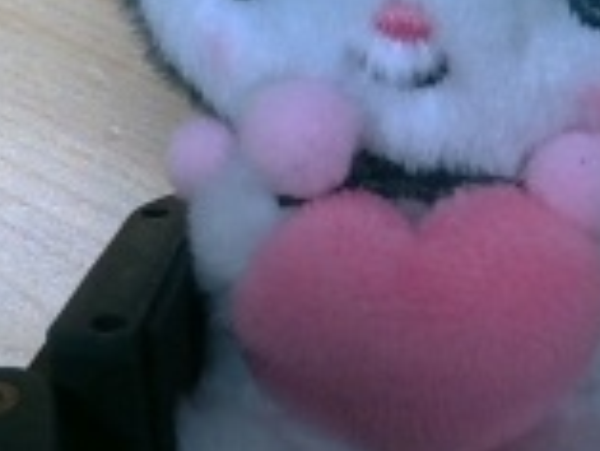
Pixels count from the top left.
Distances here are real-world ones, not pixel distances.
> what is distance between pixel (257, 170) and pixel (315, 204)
0.6cm
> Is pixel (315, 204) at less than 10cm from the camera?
yes
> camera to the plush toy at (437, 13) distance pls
7.1cm
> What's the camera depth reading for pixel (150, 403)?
7.3cm
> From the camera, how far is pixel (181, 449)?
7.9cm
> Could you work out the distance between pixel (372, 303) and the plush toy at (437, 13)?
2.6cm
